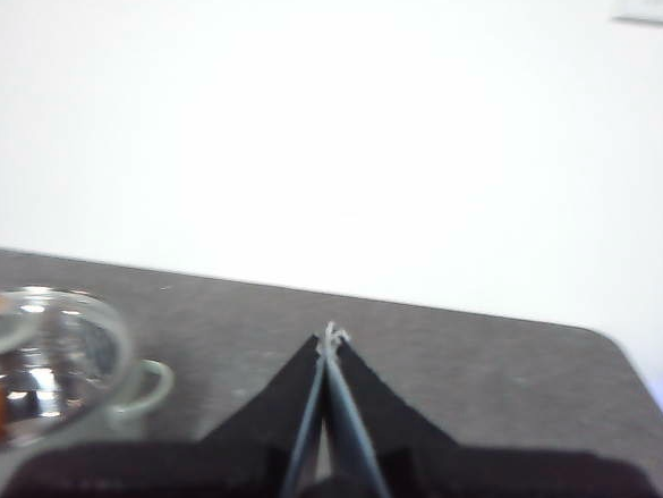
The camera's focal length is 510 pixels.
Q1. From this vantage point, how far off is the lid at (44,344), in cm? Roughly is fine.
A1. About 53 cm.

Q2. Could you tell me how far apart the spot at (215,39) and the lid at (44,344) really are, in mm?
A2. About 460 mm.

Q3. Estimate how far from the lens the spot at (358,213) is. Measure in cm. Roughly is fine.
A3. About 81 cm.

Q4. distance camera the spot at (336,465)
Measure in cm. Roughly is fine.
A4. About 11 cm.

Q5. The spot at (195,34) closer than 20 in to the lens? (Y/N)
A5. N.

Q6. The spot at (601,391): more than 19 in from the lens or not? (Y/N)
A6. Y.

